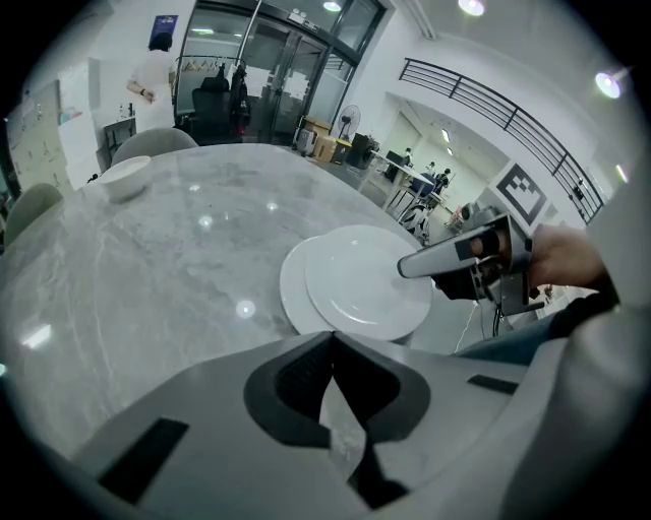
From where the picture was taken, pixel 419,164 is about 4.0 metres away.
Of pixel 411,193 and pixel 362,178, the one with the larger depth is pixel 362,178.
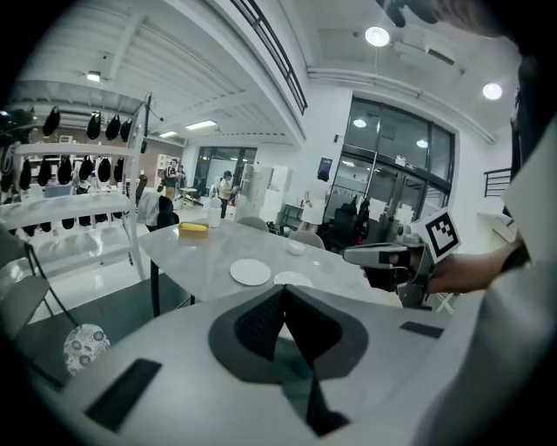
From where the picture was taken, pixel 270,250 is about 0.7 metres away.
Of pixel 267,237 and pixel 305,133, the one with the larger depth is pixel 305,133.
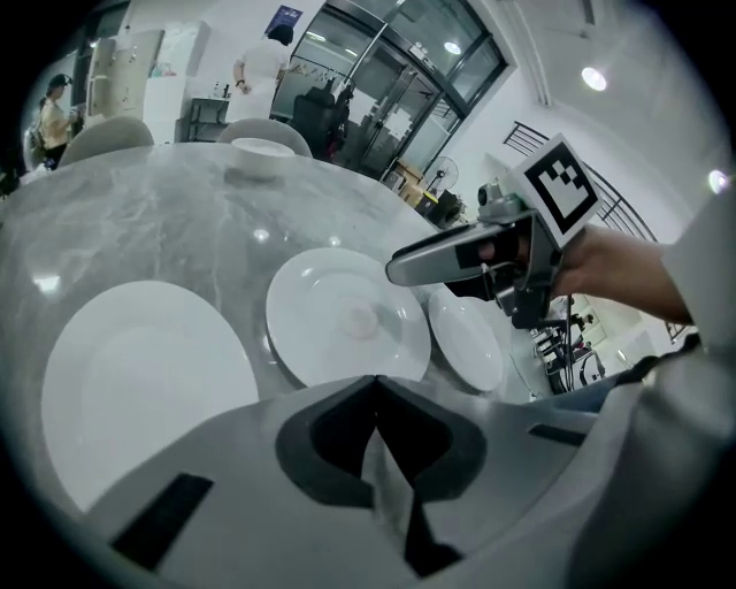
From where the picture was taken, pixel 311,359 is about 0.1 metres away.
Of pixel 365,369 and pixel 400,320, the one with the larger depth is pixel 400,320.
